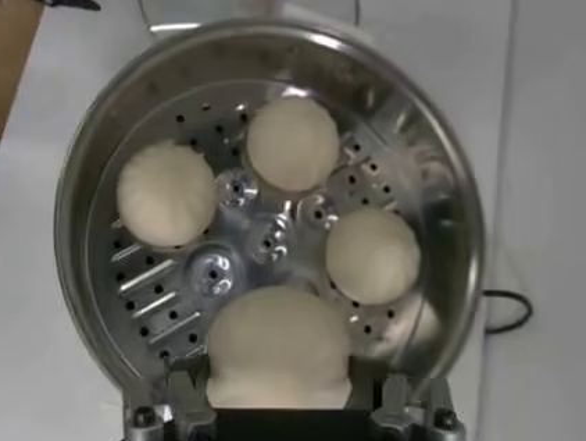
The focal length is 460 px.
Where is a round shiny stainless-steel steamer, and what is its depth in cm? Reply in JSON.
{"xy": [146, 294], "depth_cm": 34.9}
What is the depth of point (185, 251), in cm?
35.7
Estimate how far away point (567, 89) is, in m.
0.598
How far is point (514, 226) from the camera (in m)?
0.567
